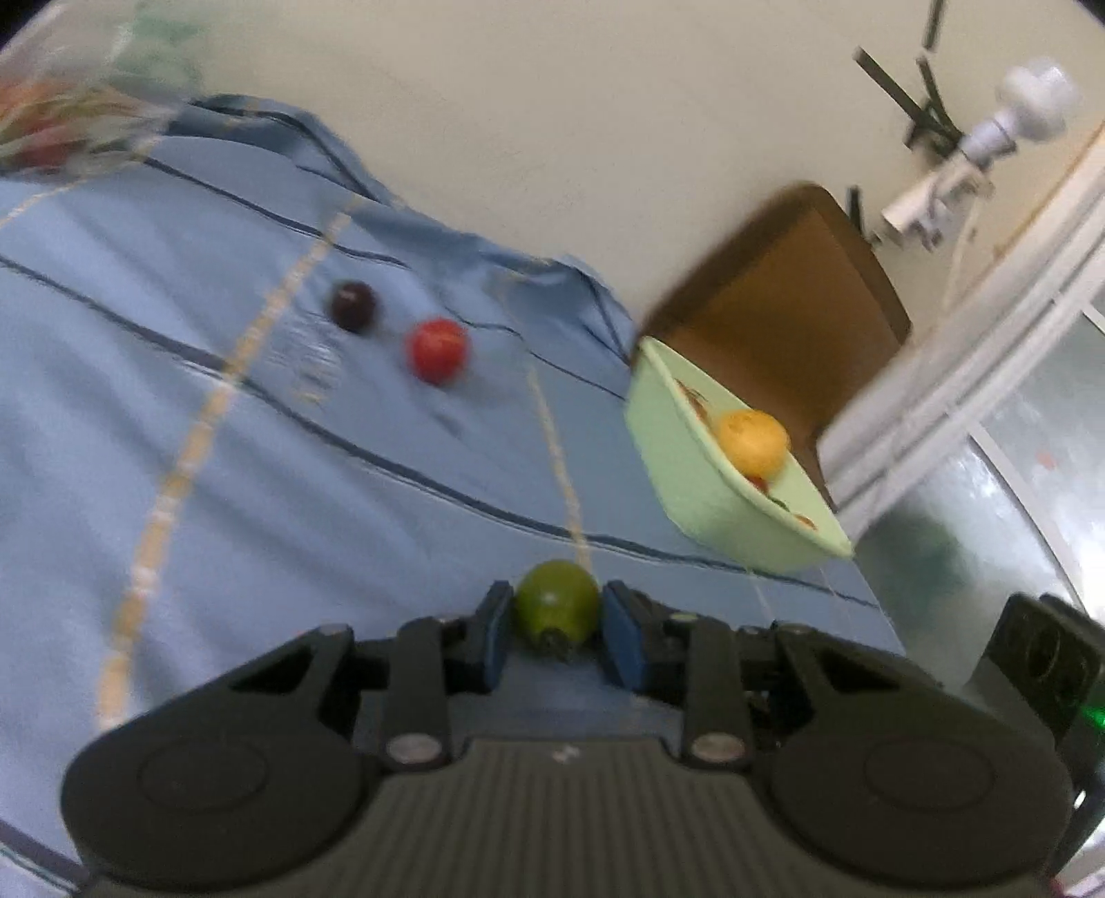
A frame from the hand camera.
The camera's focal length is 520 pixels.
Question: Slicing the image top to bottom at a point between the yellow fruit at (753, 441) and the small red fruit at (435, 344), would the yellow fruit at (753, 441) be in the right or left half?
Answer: right

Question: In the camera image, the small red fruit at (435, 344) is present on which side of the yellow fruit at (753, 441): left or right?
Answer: left

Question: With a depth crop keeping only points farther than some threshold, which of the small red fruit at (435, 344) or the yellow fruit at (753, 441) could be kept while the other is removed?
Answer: the yellow fruit

